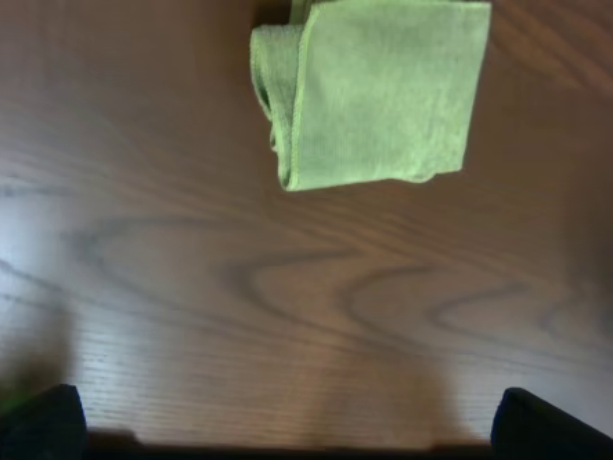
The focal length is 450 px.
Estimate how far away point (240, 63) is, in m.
0.30
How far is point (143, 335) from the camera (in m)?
0.34
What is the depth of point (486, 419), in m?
0.49
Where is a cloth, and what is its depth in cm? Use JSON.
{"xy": [366, 74], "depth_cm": 28.1}
